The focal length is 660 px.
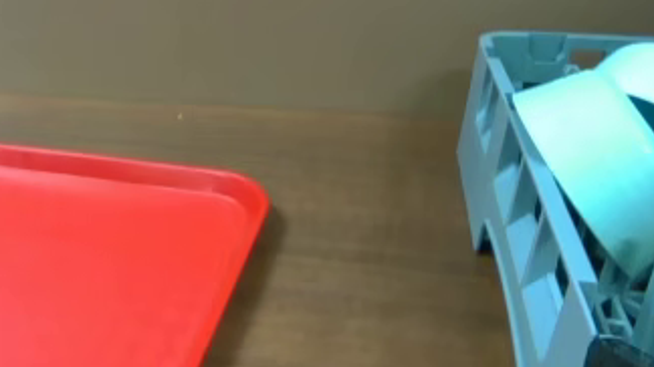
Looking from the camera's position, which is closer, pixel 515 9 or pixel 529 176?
pixel 529 176

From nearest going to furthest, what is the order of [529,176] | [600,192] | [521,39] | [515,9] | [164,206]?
[600,192] → [529,176] → [164,206] → [521,39] → [515,9]

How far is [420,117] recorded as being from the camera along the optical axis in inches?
24.71

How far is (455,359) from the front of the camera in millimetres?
365

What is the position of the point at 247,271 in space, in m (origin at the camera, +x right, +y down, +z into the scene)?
(-0.052, 0.055, 0.420)

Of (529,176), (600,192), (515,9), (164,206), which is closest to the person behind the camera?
(600,192)

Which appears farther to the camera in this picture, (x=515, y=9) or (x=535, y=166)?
(x=515, y=9)

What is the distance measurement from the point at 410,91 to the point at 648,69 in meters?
0.252

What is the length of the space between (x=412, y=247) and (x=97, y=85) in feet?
1.223

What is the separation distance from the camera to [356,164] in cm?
54.8

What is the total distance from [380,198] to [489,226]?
4.30 inches

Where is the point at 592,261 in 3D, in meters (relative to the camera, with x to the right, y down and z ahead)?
(0.134, 0.039, 0.351)

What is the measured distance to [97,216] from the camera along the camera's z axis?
1.508 feet

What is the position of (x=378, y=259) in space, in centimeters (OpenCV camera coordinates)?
(3.2, 4.8, 43.7)

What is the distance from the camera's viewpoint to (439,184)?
0.523m

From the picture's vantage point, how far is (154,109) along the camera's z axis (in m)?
0.629

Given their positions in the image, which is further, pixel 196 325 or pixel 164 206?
pixel 164 206

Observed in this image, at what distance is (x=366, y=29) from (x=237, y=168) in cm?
17.9

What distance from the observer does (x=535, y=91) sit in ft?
1.237

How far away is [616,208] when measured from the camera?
1.073ft

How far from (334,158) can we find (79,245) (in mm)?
220

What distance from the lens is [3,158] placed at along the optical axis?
50.9 centimetres

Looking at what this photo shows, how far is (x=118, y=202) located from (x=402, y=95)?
0.937 feet
